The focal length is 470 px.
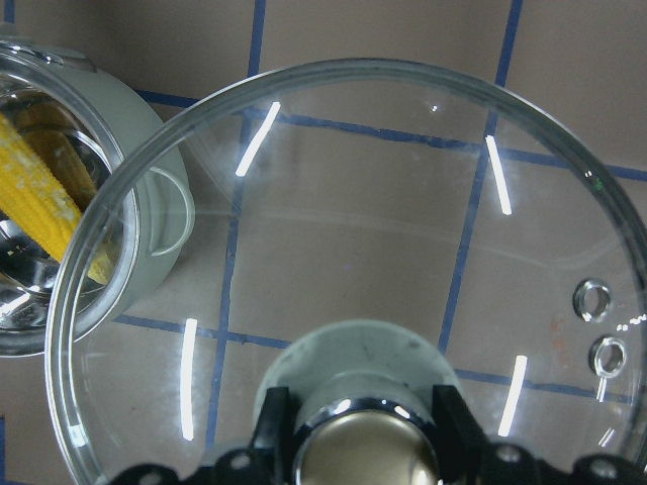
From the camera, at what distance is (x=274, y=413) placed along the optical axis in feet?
0.449

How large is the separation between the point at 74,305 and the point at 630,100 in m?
0.494

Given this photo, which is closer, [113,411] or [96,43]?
[96,43]

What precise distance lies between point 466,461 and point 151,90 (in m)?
0.447

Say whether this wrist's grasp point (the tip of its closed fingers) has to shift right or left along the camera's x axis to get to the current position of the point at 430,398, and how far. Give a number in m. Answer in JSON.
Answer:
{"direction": "right", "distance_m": 0.021}

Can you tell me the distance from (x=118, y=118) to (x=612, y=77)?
1.445 ft

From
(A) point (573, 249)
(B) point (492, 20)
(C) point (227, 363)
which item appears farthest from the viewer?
(C) point (227, 363)

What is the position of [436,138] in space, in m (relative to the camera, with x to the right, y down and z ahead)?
(0.107, -0.101, 0.457)

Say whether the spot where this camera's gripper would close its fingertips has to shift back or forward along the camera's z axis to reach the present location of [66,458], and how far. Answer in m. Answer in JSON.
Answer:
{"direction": "forward", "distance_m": 0.026}

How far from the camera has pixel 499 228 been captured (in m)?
0.472

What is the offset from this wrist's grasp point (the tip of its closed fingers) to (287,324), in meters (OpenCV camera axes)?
(-0.053, 0.031, 0.346)

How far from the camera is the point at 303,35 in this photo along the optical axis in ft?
1.455

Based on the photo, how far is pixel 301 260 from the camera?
19.30 inches

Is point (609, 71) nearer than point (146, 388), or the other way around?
point (609, 71)

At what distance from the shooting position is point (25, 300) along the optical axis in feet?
1.443

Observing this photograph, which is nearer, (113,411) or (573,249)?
(573,249)

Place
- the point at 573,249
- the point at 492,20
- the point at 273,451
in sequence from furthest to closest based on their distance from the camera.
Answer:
the point at 573,249, the point at 492,20, the point at 273,451

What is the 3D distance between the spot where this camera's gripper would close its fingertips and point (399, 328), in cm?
3.3

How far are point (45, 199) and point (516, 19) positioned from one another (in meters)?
0.454

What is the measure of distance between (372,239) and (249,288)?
140 millimetres

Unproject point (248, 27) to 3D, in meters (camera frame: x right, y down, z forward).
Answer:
(-0.073, -0.203, 0.444)

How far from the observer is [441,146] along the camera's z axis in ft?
1.503

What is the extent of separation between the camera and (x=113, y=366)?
524mm

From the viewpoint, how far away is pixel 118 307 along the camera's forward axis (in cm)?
37.8

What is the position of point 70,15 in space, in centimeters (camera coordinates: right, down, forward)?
(-24.4, -21.7, 44.7)

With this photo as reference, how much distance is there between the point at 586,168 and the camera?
0.179 meters

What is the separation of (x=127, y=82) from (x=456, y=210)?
13.69 inches
